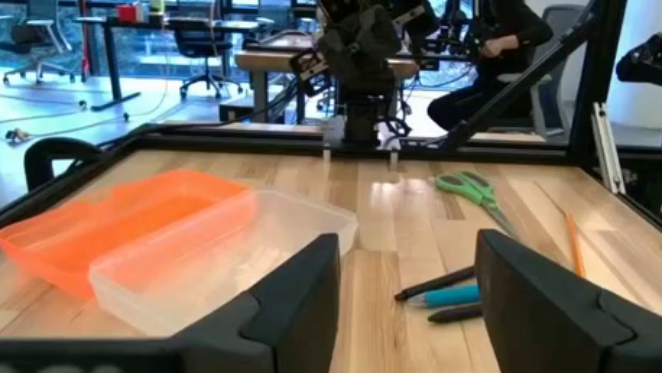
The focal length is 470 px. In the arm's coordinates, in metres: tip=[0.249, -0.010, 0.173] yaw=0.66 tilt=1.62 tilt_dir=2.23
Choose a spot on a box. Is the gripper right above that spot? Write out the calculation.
Box: at (181, 250)
Where the gripper would land: below the image
Gap right in the image ~ -0.183 m
Gap up in the image ~ 0.303 m
Image right, in the arm's axes = (cos(yaw), sin(yaw)) = (cos(0.66), sin(0.66)) = (0.790, 0.613)
Image up, in the arm's axes = (-sin(yaw), cos(yaw)) = (-0.613, 0.790)
Move = gap right * image right + gap up * image up = -0.183 * (0.790, 0.613) + 0.303 * (-0.613, 0.790) = (-0.330, 0.127) m
New position = tip + move = (0.249, -0.010) + (-0.330, 0.127) = (-0.081, 0.117) m
Length of the move = sqrt((-0.330)**2 + 0.127**2) = 0.354 m
Lined up (within 0.02 m)? 0.354 >= 0.02, so no
